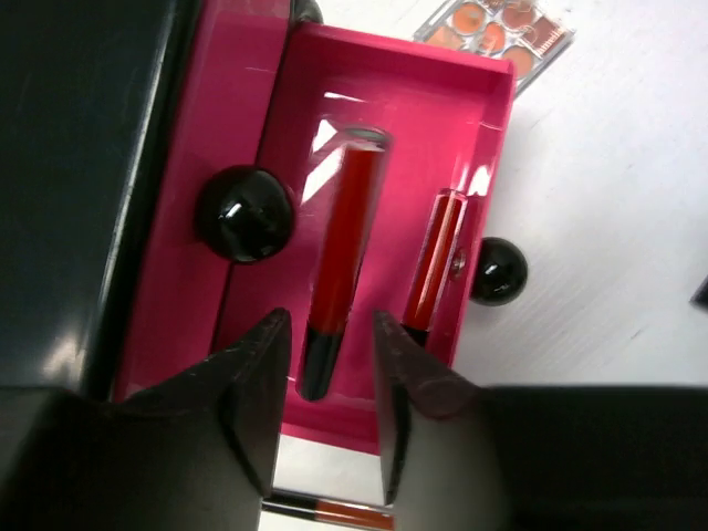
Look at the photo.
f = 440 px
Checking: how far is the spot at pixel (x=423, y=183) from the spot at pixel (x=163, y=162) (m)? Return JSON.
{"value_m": 0.127}
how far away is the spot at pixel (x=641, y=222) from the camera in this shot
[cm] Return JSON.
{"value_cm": 25.4}
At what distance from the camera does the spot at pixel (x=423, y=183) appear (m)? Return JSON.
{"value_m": 0.205}
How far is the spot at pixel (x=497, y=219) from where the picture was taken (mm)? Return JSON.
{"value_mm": 267}
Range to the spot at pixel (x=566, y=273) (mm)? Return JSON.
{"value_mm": 260}
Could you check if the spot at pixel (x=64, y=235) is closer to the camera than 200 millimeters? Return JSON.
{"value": true}
